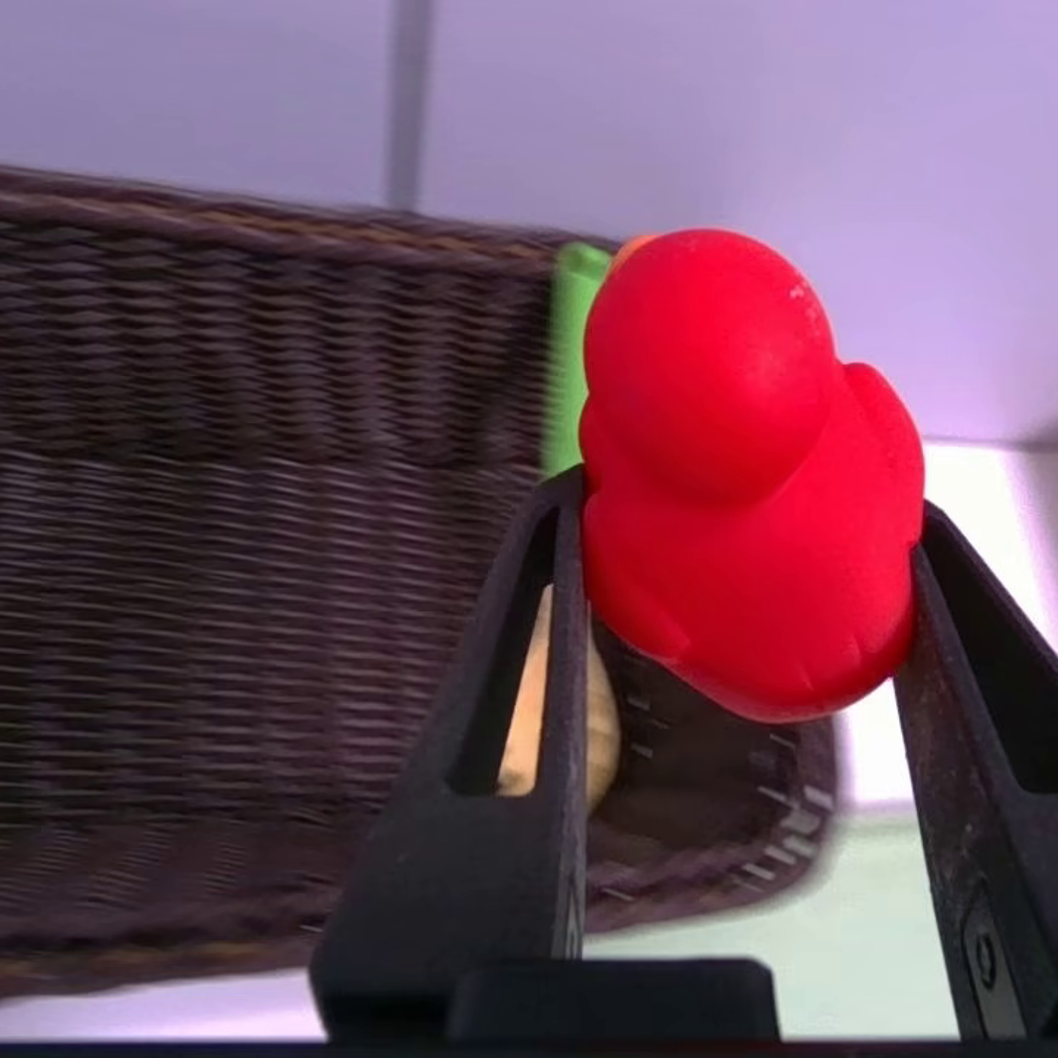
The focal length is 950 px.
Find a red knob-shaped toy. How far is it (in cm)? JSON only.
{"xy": [742, 470], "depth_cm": 9.5}
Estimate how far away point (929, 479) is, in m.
0.436
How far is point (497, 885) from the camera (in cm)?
6.7
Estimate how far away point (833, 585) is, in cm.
9.9
